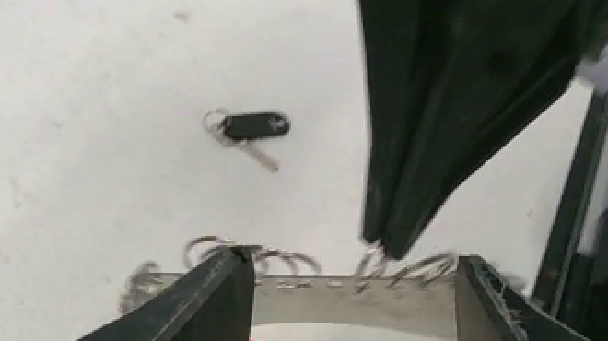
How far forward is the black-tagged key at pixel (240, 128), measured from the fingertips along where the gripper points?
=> It's 25.1 centimeters.
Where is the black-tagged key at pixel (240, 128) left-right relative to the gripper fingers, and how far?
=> It comes to 8.7 centimeters left.
